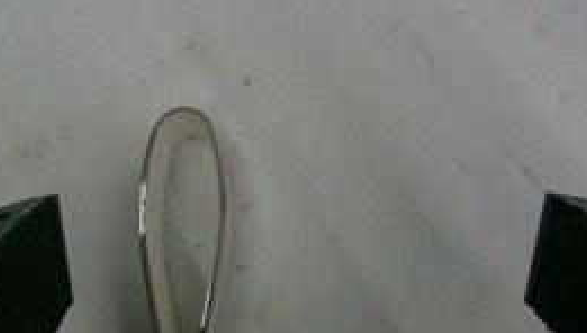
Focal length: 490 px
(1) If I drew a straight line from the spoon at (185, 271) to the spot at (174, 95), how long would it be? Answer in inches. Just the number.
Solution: 2.0
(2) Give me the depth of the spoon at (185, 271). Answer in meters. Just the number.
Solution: 0.122
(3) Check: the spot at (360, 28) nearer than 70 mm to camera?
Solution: No.
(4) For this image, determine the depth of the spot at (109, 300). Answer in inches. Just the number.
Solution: 4.7
